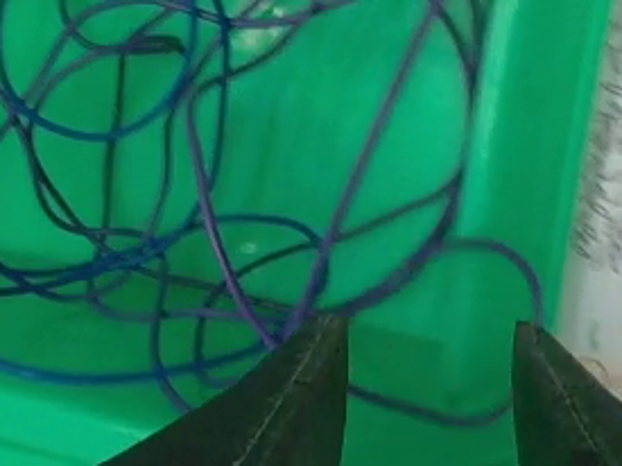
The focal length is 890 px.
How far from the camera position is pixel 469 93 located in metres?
0.205

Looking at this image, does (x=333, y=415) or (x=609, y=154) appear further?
(x=609, y=154)

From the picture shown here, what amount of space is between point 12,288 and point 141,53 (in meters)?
0.066

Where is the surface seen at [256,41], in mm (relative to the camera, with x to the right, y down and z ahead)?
(-13, -47, 224)

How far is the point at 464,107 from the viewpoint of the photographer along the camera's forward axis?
208mm

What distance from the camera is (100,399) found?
0.553 feet

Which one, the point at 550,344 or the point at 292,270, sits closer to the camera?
the point at 550,344

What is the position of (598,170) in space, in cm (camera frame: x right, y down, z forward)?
(6.7, -1.5, 20.0)

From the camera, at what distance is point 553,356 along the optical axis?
0.389ft

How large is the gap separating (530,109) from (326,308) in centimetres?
8.3

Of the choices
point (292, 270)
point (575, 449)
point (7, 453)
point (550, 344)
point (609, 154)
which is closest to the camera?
point (575, 449)

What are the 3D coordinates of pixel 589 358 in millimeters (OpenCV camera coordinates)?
(68, 30, 208)

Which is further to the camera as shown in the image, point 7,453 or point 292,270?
point 292,270

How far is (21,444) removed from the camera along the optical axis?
0.557 ft

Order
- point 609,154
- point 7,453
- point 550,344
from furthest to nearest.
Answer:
point 609,154 > point 7,453 > point 550,344

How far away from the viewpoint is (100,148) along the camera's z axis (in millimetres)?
243

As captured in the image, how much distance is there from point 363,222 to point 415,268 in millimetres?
18

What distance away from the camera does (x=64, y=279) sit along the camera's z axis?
0.224 metres

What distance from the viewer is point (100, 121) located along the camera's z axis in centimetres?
24.2

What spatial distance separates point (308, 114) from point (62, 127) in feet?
0.208

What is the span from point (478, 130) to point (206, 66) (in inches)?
3.49

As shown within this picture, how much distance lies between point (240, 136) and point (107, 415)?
8.9 cm

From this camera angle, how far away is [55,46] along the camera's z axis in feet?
0.796
